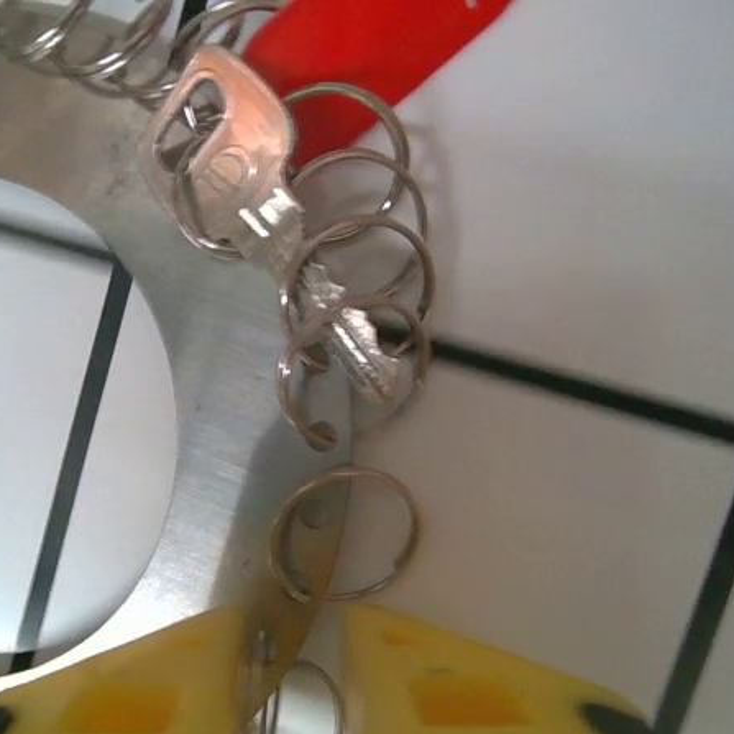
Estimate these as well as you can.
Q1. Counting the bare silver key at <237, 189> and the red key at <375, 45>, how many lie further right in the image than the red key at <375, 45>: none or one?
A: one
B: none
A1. B: none

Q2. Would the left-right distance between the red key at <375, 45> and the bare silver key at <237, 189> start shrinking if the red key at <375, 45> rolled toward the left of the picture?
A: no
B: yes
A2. B: yes

